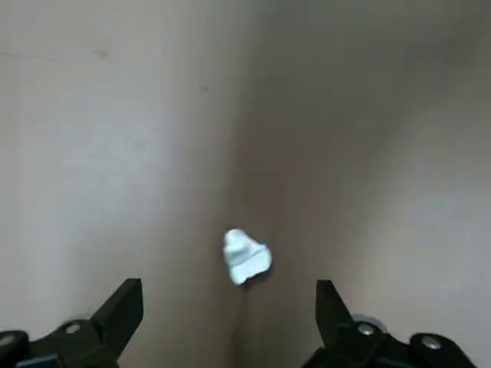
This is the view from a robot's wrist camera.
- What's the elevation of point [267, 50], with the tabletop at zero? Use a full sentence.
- Relative to the tabletop, the height of point [267, 50] is 0.0 inches.
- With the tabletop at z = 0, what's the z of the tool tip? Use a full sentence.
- The tool tip's height over the tabletop is 6.1 inches.
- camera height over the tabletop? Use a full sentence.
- The camera is 11.5 inches above the tabletop.
